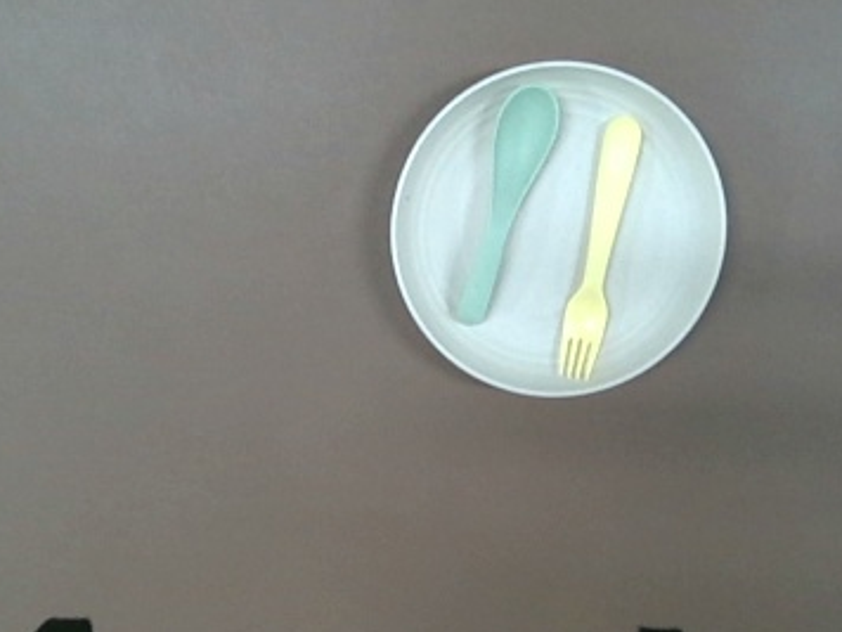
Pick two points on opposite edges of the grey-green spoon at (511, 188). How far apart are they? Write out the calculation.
Actual size ≈ 14.3 cm
Opposite edges: (479, 321), (537, 86)
Size in pixels = sqrt((537 - 479)^2 + (321 - 86)^2) = 242 px
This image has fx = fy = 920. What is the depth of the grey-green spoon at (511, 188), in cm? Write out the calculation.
Distance from the camera = focal length * actual size / size in pixels = 920 * 14.3 / 242 = 54.4 cm
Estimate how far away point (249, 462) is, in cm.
59.4
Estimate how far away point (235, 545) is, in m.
0.605
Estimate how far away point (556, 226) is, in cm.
56.4
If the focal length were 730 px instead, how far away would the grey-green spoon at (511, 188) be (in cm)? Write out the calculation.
Distance from the camera = focal length * actual size / size in pixels = 730 * 14.3 / 242 = 43.1 cm
